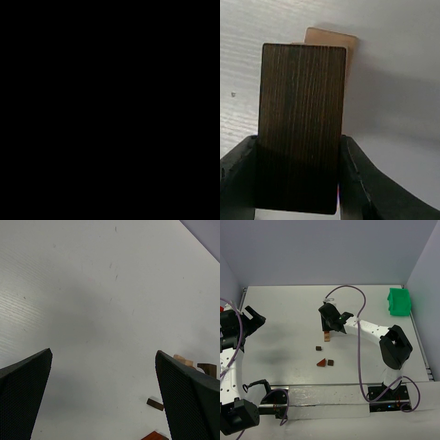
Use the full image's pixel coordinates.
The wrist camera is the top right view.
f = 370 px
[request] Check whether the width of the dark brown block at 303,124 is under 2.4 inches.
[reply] Yep.
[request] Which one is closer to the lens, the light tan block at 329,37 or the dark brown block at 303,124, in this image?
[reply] The dark brown block.
